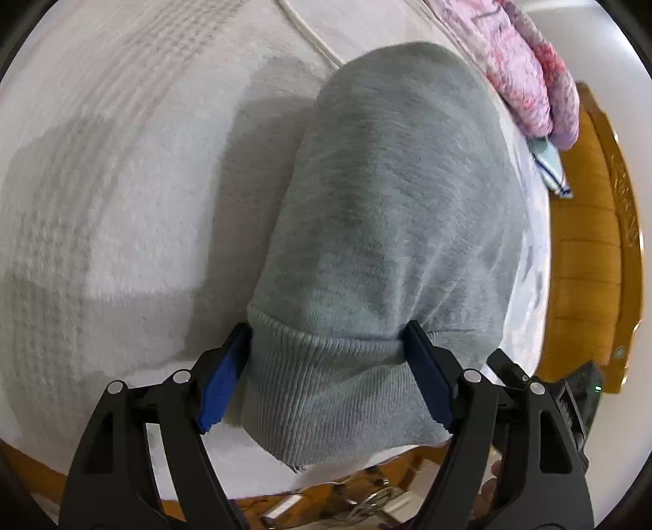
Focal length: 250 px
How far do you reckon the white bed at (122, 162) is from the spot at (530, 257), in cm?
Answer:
82.8 centimetres
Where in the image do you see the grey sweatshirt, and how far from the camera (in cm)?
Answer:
(390, 212), 9.1 centimetres
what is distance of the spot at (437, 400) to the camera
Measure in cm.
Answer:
7.5 centimetres
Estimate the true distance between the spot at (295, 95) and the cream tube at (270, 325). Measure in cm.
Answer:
Not in view
